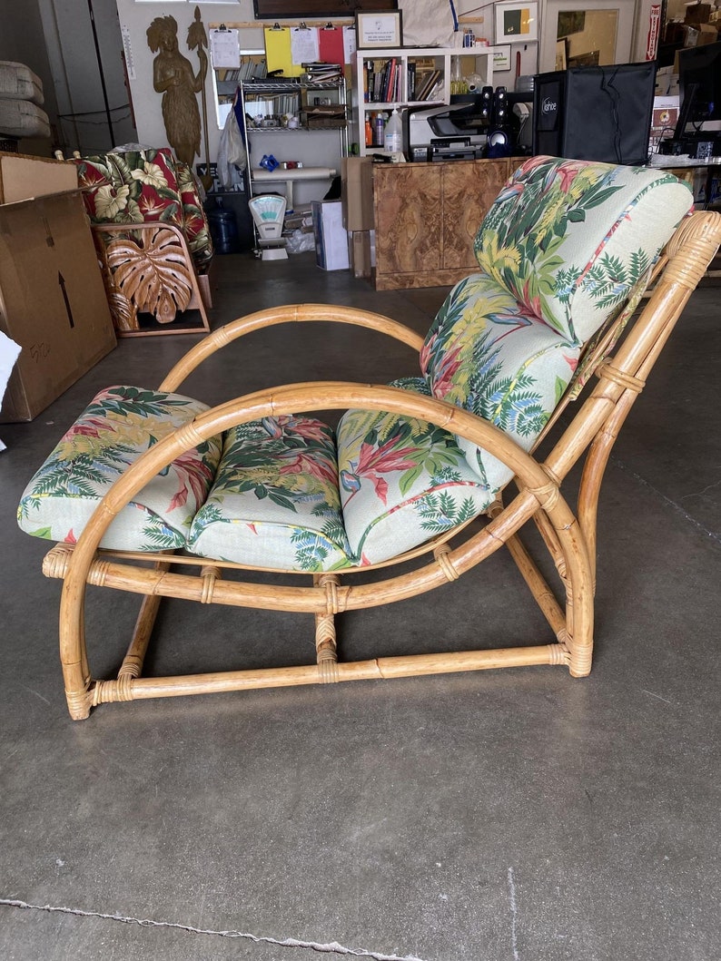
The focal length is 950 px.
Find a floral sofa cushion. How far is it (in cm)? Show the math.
Position in the image: (577, 238)
Endpoints: (490, 276), (686, 188)
Apparent span = sqrt((686 - 490)**2 + (276 - 188)**2) = 215 px
Real span ~ 37.6 cm
Depth = focal length * real span / apparent span = 950 * 37.6 / 215 = 166.1 cm
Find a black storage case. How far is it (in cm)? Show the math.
Position in the image: (595, 112)
Endpoints: (534, 120), (653, 106)
Apparent span = sqrt((653 - 534)**2 + (120 - 106)**2) = 120 px
Real span ~ 49.8 cm
Depth = focal length * real span / apparent span = 950 * 49.8 / 120 = 394.2 cm
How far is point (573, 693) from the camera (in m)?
1.843
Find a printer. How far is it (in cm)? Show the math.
Position in the image: (443, 132)
Endpoints: (403, 134), (485, 131)
Apparent span = sqrt((485 - 403)**2 + (134 - 131)**2) = 82 px
Real span ~ 38.7 cm
Depth = focal length * real span / apparent span = 950 * 38.7 / 82 = 448.4 cm
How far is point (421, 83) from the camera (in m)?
5.937
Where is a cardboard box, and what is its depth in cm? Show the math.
Position in the image: (357, 193)
Endpoints: (355, 157), (359, 230)
Apparent span = sqrt((359 - 355)**2 + (230 - 157)**2) = 73 px
Real span ~ 36.3 cm
Depth = focal length * real span / apparent span = 950 * 36.3 / 73 = 472.4 cm
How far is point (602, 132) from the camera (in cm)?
397.0
